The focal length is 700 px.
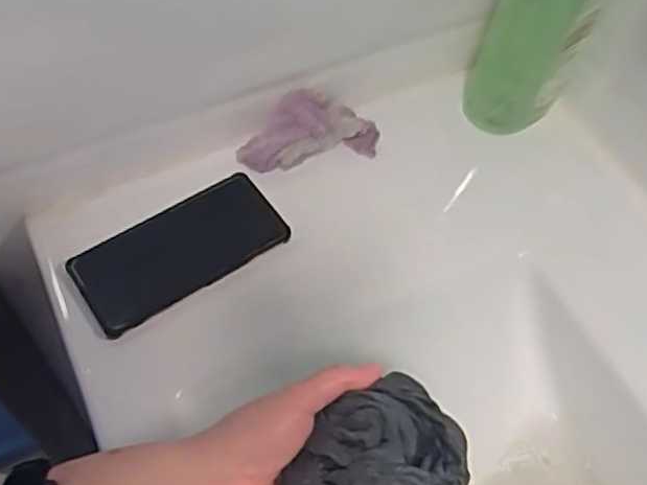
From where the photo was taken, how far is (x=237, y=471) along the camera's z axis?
0.351m

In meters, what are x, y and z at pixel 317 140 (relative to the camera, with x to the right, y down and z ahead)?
(-0.007, -0.091, 0.627)

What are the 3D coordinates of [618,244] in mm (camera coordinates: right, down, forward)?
(273, 2, 670)

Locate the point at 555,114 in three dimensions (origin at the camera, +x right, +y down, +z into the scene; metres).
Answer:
(0.217, -0.120, 0.675)

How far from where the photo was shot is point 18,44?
17.96 inches

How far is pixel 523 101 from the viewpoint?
659 millimetres

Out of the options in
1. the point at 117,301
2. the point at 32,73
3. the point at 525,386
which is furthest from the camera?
the point at 525,386

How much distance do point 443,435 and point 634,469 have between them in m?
0.292

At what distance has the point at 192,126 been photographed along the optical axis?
1.942 ft

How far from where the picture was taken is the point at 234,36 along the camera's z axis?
53.8cm

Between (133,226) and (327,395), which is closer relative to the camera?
(327,395)

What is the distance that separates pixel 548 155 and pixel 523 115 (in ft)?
0.170

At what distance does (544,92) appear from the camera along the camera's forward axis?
65.1 cm

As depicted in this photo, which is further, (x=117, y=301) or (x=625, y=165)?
(x=625, y=165)

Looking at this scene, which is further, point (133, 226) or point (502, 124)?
point (502, 124)

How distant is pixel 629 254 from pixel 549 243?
0.075 meters

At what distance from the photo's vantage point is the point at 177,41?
1.691 feet

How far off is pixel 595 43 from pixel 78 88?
434 mm

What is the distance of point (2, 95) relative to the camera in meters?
0.481

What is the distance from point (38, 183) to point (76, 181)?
0.032 meters

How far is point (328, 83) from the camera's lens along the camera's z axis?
0.637m

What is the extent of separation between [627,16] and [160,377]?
477 mm

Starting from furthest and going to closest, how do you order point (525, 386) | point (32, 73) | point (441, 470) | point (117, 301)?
point (525, 386) > point (117, 301) > point (32, 73) > point (441, 470)
